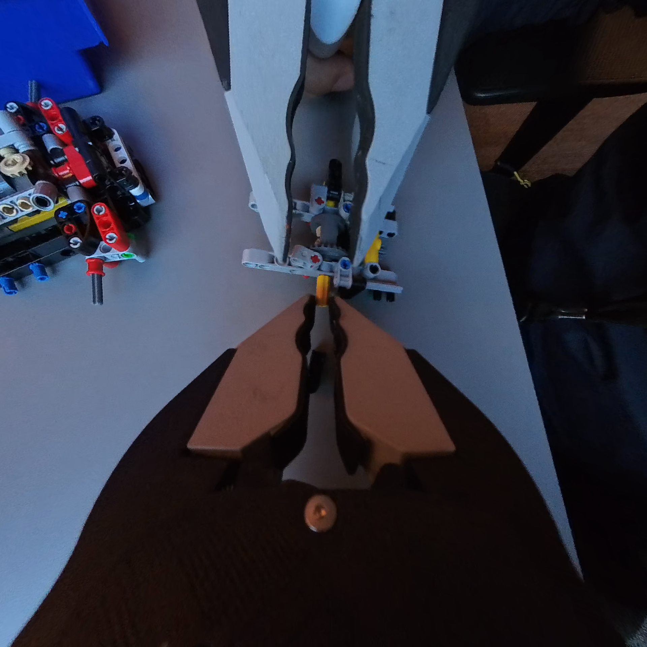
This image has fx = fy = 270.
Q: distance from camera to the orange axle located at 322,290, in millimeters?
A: 141
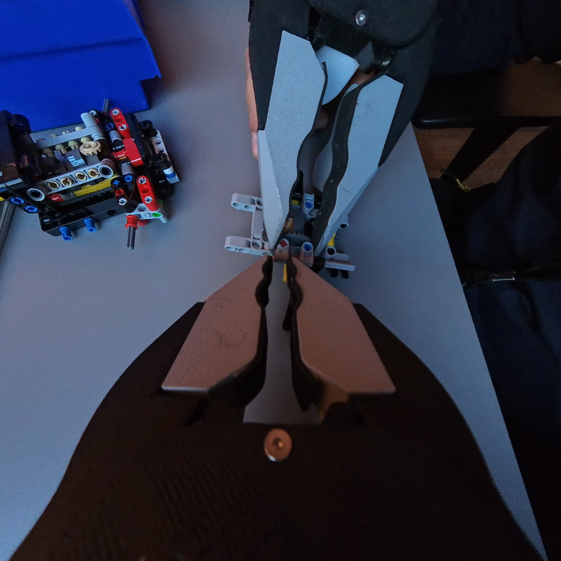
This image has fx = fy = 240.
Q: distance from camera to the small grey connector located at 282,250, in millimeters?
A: 148
